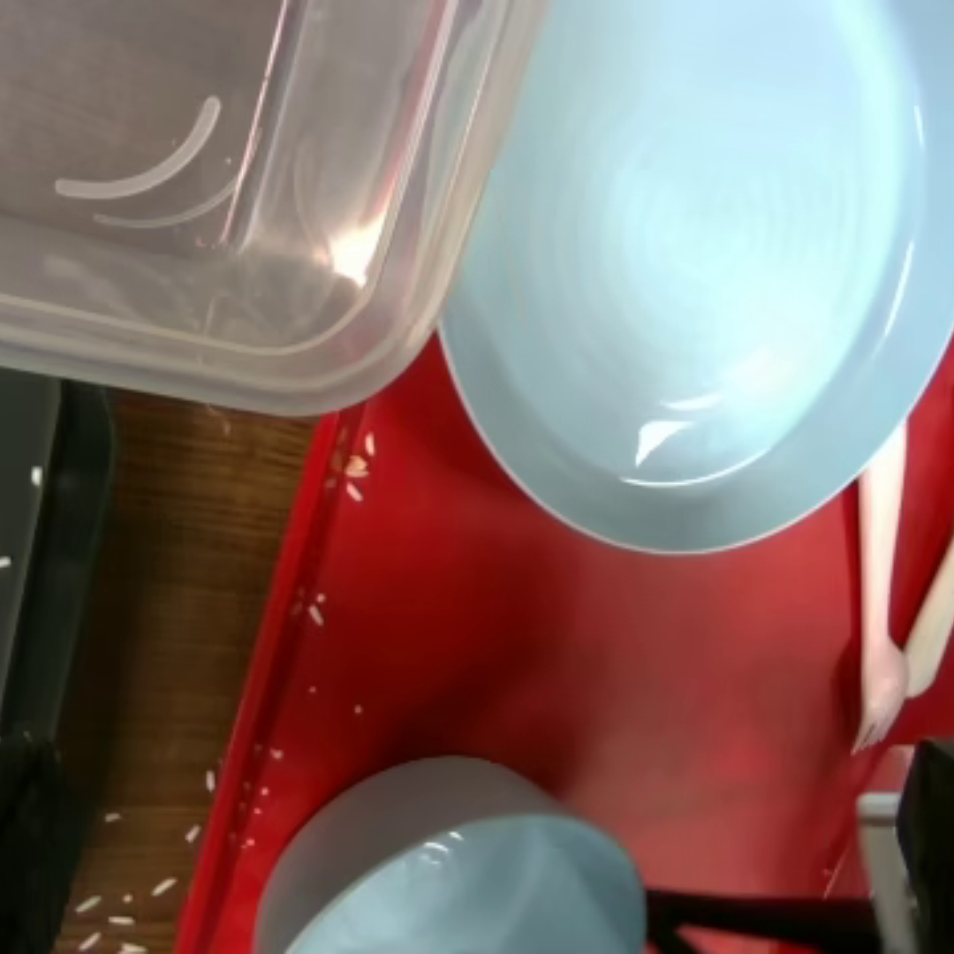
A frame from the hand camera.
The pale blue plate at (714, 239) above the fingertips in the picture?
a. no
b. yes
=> b
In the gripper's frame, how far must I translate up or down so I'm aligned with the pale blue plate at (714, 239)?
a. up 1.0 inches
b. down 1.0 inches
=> a
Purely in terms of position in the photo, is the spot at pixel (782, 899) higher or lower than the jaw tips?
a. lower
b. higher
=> a
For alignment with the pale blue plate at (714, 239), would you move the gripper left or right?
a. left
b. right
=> b
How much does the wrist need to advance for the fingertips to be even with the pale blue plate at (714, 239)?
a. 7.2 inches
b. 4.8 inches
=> a
